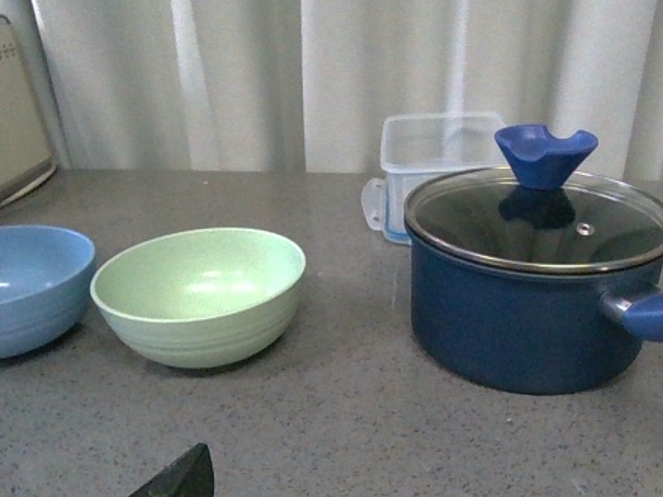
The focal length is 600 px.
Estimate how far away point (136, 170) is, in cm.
75.6
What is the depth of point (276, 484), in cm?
29.8
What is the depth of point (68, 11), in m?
0.65
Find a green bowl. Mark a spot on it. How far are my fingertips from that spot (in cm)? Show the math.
Where the fingertips would meet: at (444, 461), depth ≈ 10.0 cm
Green bowl: at (204, 297), depth ≈ 43.6 cm
Ahead = object depth − fingertip depth = 43.6 − 10.0 = 33.6 cm
Right of the fingertips ≈ -14.8 cm
Down from the fingertips ≈ -4.4 cm
Total distance = √(ahead² + right² + down²) = √(33.6² + (-14.8)² + (-4.4)²) = 37.0 cm
